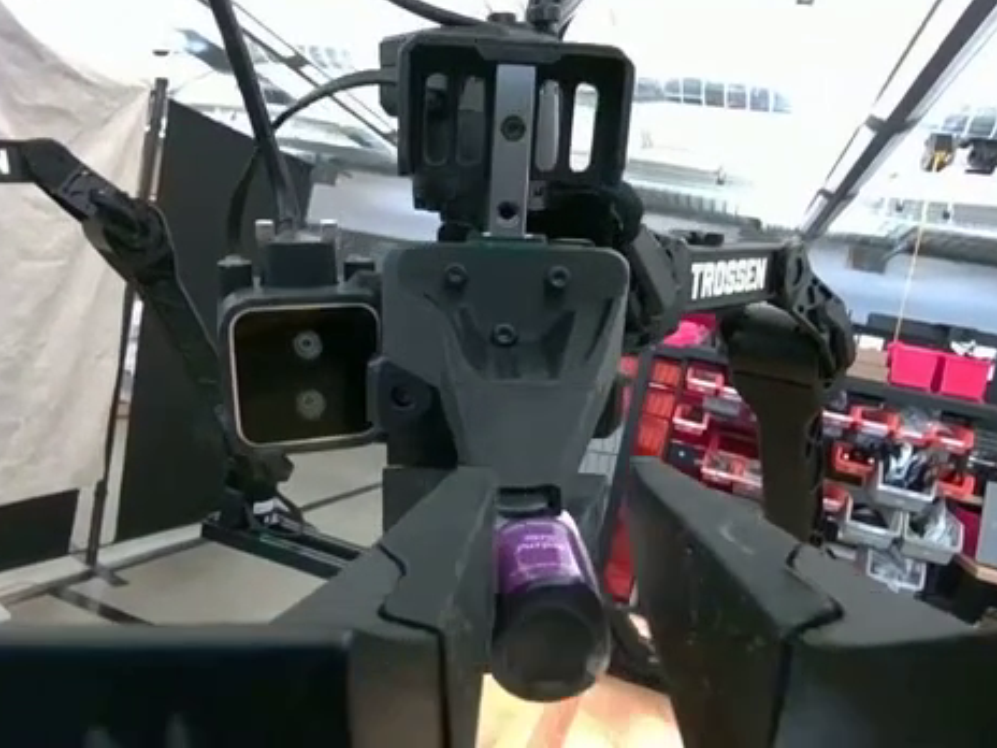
how do i move the hand so it points straight at the dark bottle, left/right and up/down

0.2 cm to the left and 1.6 cm down.

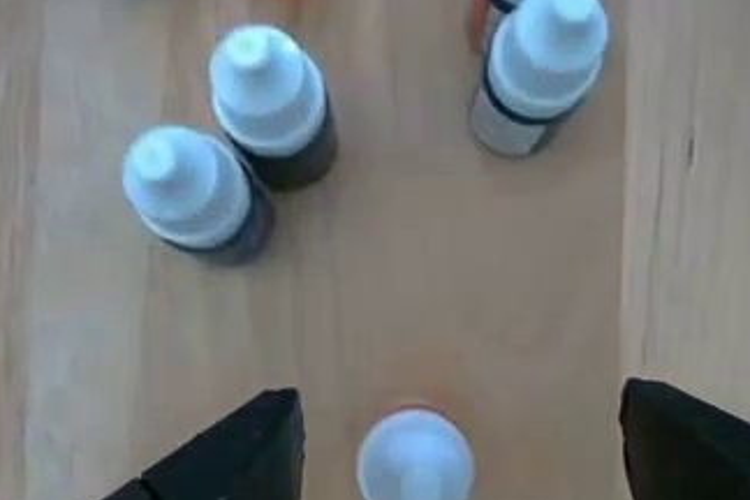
how do i move the hand so it points straight at the dark food coloring bottle at (271, 100), left/right and up/down

2.7 cm to the left and 4.2 cm up.

